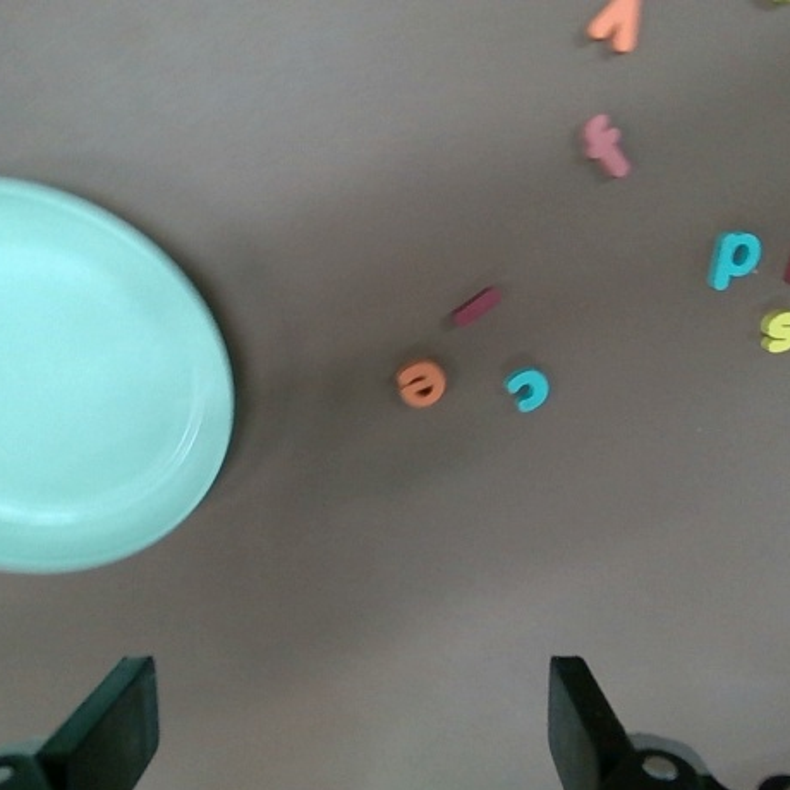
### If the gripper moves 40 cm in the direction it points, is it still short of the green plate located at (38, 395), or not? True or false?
False

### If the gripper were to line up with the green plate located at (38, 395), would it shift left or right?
Left

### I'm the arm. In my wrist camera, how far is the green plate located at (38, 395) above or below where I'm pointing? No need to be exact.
6 cm up

